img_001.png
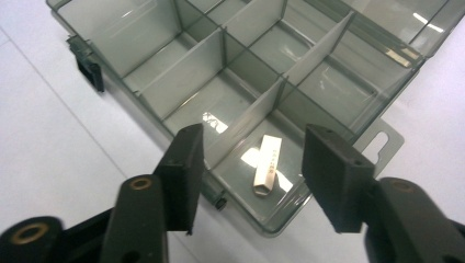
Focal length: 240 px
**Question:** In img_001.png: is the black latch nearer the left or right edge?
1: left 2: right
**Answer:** 1

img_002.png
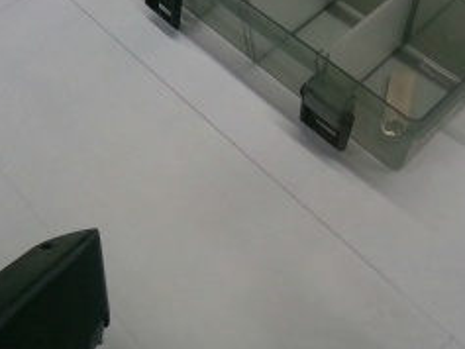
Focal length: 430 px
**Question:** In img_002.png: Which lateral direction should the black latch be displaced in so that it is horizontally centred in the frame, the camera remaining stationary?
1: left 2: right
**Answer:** 1

